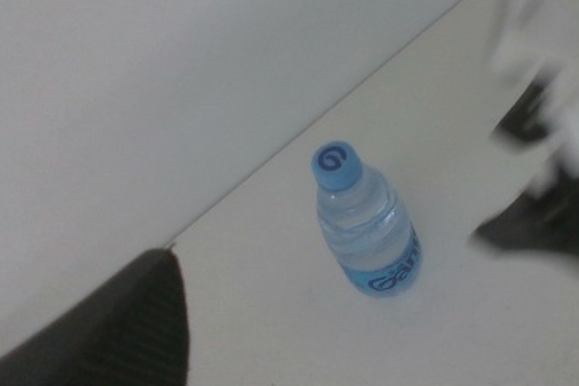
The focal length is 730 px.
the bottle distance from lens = 20.3 inches
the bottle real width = 2.4 inches
